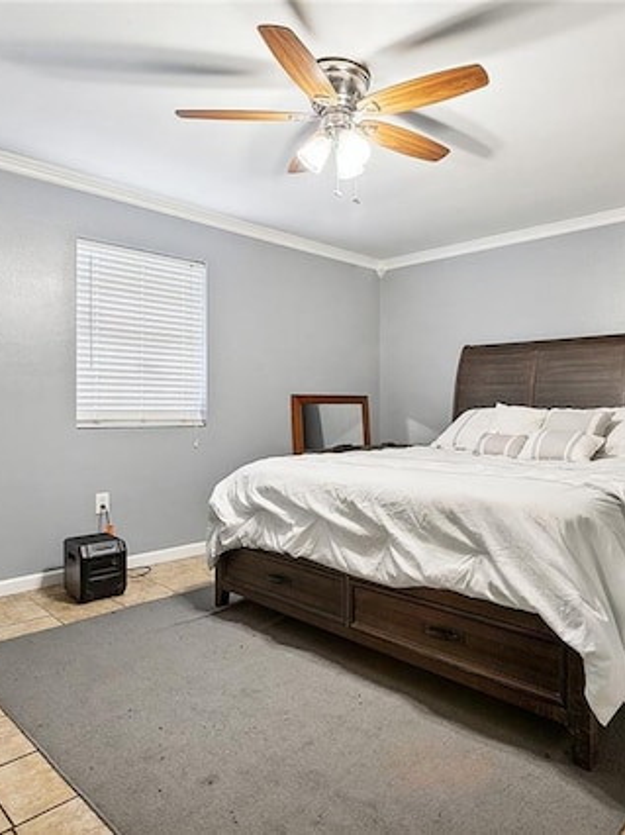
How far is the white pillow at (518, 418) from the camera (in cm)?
392.2
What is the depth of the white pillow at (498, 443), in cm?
361.1
